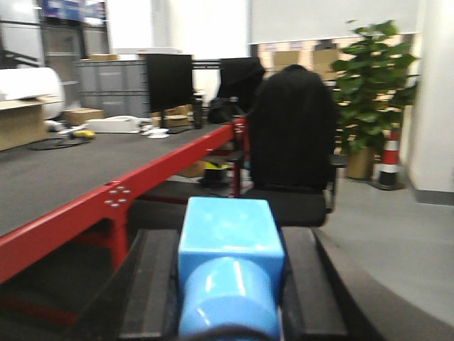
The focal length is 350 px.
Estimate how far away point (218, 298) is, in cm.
8.3
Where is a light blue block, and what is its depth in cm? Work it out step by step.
Location: (229, 263)
Endpoints: (177, 268), (284, 268)
Size in pixels = 284 - 177 = 107 px
Real size ~ 2.9 cm
Distance = focal length * real size / size in pixels = 350 * 2.9 / 107 = 9.5 cm
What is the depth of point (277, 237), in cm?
10.2
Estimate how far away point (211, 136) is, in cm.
192.3
